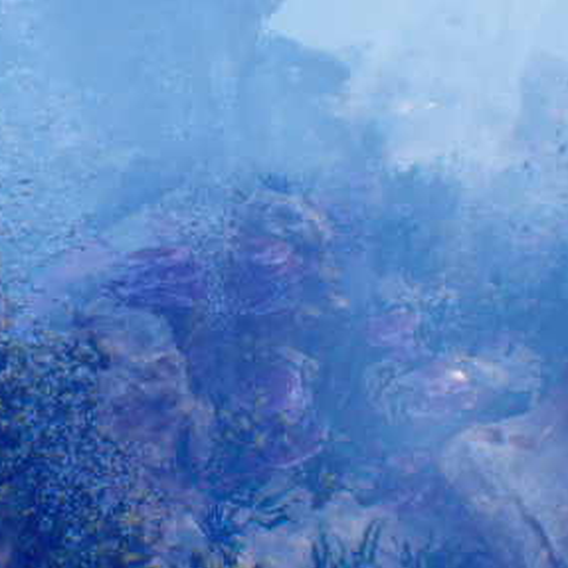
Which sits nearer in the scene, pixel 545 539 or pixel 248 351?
pixel 545 539

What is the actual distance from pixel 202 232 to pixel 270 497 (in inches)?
147

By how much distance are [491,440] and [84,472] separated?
4994 mm

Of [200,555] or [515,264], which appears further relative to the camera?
[515,264]

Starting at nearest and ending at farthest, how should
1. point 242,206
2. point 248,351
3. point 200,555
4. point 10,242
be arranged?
point 200,555, point 248,351, point 242,206, point 10,242

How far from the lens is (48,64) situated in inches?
891

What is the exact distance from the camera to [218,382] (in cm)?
986

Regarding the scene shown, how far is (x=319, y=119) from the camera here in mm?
22608

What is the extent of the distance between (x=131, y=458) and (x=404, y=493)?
3.71m

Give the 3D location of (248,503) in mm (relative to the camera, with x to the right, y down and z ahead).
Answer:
(-478, 2629, 7906)

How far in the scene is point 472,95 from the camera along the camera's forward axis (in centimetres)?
3600

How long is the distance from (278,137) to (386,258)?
11118 mm

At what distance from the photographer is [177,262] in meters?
8.45

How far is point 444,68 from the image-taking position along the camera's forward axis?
40.5 meters

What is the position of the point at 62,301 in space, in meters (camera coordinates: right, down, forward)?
(-4.76, 0.35, 13.13)

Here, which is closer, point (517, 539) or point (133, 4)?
point (517, 539)

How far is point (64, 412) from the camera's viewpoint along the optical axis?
7.16m

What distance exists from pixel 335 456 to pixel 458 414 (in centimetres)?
196

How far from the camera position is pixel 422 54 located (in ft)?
170

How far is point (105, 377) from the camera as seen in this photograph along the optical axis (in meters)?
7.45

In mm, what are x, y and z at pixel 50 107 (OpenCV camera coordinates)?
(-8856, -6675, 22664)

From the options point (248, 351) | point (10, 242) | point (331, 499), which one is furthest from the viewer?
point (10, 242)

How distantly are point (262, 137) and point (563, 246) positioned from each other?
11.3m
